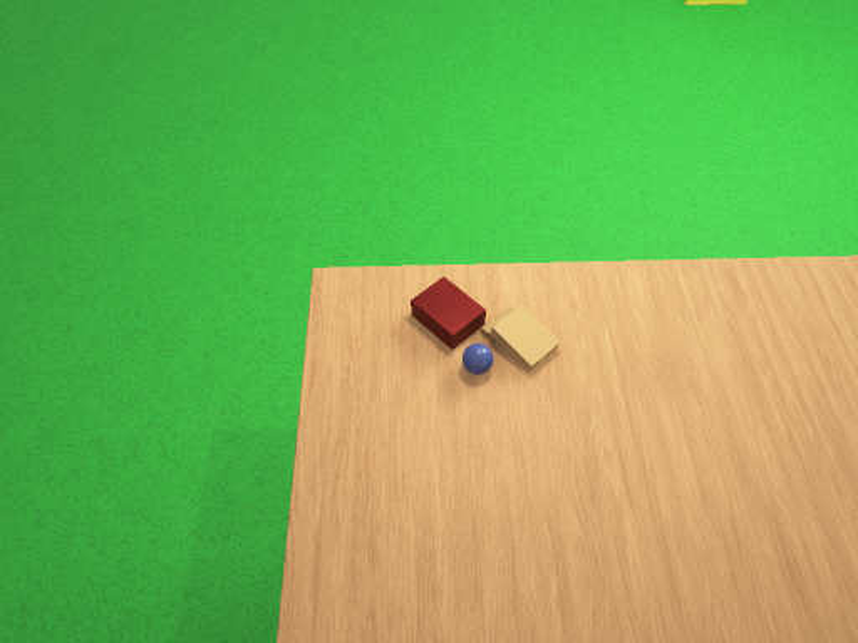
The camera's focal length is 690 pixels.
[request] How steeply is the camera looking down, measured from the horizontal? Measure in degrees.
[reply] 53 deg
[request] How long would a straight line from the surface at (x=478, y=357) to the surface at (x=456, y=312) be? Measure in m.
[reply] 0.098 meters
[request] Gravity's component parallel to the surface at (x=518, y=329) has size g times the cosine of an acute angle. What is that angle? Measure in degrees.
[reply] 79 deg
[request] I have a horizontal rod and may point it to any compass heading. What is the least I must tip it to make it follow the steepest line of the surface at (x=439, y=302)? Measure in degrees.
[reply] 0 deg
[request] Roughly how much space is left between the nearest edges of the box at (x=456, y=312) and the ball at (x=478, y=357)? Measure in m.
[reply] 0.026 meters
